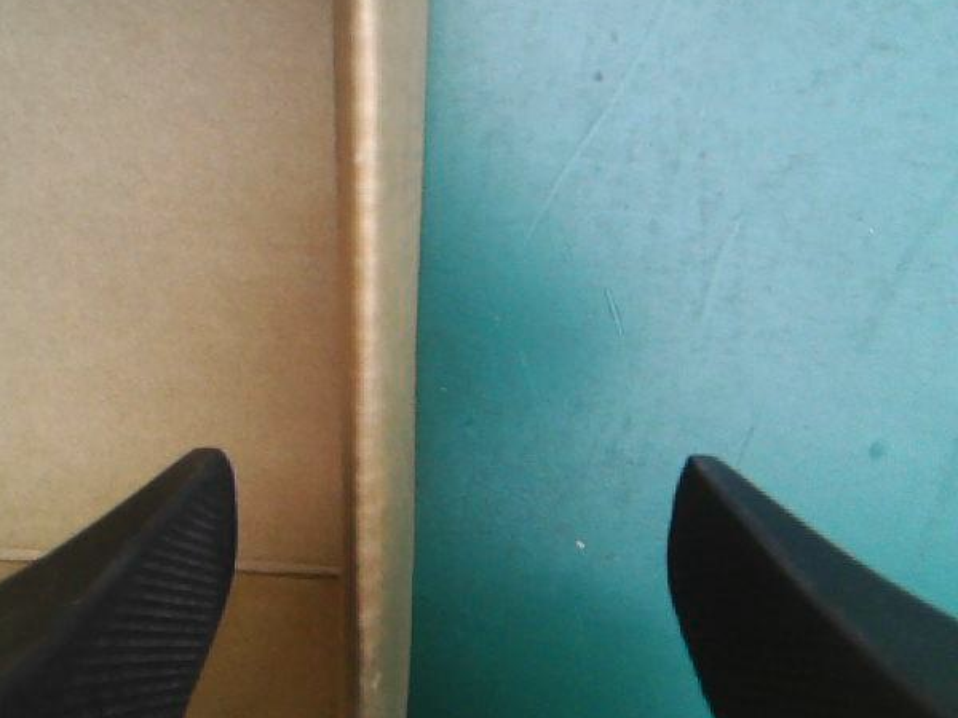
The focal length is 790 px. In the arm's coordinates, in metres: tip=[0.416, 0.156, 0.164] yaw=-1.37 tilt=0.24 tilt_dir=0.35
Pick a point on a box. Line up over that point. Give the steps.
Box: pixel (179, 158)
Where the gripper would land: (461, 389)
Gap right in the picture: about -0.070 m
Gap up in the picture: about 0.056 m
Picture right, in the arm's axes = (cos(yaw), sin(yaw)) = (cos(-1.37), sin(-1.37)) = (0.199, -0.980)
Picture up, in the arm's axes = (-sin(yaw), cos(yaw)) = (0.980, 0.199)
Move = gap right * picture right + gap up * picture up = -0.070 * (0.199, -0.980) + 0.056 * (0.980, 0.199) = (0.041, 0.080) m
Target = tip + move = (0.416, 0.156) + (0.041, 0.080) = (0.457, 0.236) m
Distance to move = sqrt(0.041^2 + 0.080^2) = 0.090 m
Lined up before moving (within 0.02 m)? 0.090 >= 0.02, so no
